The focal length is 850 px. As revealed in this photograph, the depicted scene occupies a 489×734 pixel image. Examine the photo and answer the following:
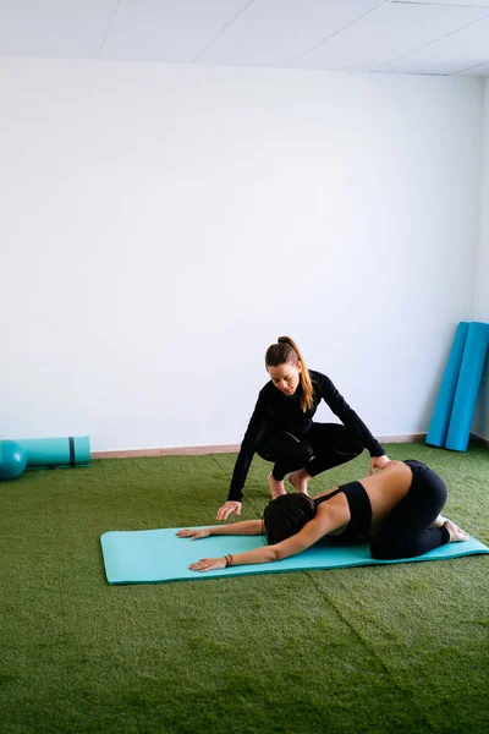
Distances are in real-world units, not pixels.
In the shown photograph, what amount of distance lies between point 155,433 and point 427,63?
2803 millimetres

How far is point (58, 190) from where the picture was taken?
5023 millimetres

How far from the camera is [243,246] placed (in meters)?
5.39

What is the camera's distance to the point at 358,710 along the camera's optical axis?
8.21 ft

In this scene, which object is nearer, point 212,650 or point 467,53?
point 212,650

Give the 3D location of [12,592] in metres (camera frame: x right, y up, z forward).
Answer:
(-0.89, -0.87, 3.29)

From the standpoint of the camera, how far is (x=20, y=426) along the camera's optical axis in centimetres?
513

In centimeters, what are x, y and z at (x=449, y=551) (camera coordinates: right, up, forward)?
(89, -80, 371)

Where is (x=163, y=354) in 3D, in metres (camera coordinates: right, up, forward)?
(-0.51, 0.08, 5.32)

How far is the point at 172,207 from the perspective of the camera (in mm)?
5227

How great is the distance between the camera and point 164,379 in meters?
5.35

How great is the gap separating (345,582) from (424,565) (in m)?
0.40

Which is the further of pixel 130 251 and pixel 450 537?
pixel 130 251

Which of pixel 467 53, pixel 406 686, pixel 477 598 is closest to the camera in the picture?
pixel 406 686

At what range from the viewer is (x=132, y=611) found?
315 centimetres

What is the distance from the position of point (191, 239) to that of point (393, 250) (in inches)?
53.7

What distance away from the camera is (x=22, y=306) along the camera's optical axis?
16.6 feet

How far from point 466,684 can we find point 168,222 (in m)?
3.39

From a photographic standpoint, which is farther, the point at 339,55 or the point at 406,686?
the point at 339,55

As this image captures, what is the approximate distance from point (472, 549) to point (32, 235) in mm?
3028

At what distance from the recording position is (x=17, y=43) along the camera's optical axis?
454 cm

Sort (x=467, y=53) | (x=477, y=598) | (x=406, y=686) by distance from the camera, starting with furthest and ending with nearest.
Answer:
(x=467, y=53), (x=477, y=598), (x=406, y=686)

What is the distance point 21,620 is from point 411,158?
389 cm
